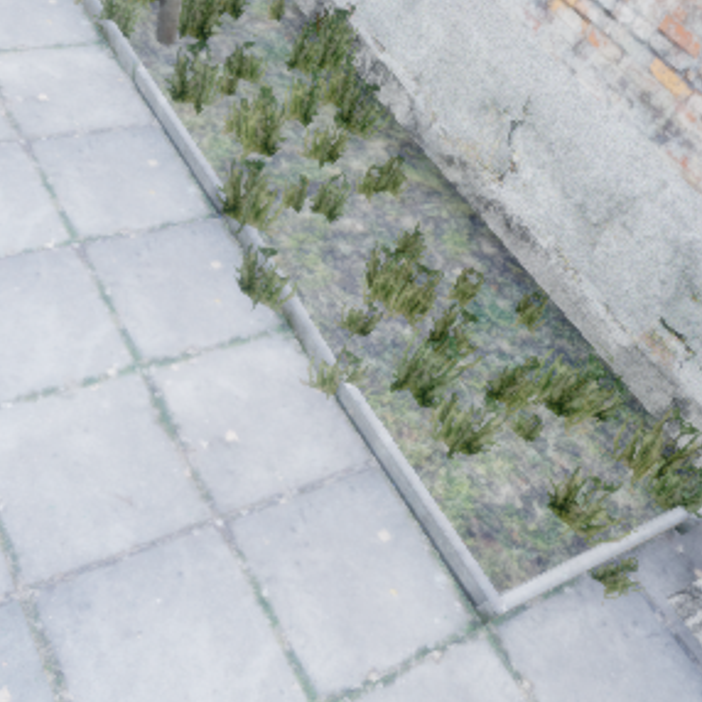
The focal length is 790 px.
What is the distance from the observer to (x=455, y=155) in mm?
6241

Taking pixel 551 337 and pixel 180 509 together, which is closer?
pixel 180 509

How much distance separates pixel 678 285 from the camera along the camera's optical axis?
5.06 meters

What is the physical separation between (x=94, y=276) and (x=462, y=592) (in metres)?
2.73

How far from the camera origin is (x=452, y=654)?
383 cm

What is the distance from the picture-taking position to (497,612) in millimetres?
3899

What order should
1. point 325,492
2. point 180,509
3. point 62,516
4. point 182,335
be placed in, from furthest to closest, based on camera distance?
1. point 182,335
2. point 325,492
3. point 180,509
4. point 62,516

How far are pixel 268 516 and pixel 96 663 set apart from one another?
1122 millimetres

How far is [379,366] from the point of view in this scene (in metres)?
4.86

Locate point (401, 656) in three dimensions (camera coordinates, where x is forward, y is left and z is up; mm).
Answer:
(3727, -219, -1458)

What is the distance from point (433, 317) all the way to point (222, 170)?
1.85 metres

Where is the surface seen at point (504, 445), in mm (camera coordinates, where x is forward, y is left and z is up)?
(4799, -868, -572)

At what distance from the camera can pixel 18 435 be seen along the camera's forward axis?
3.73m

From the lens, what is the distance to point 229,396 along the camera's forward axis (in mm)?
4331

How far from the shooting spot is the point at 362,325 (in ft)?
16.1

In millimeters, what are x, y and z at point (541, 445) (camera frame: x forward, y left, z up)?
(4898, -1097, -581)

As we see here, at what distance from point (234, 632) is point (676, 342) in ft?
10.7

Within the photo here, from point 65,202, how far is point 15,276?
720 mm

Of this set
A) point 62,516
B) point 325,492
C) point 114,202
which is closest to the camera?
point 62,516

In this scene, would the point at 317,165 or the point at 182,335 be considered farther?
the point at 317,165

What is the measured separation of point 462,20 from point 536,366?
2.71 metres

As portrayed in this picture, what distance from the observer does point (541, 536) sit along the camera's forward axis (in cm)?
447
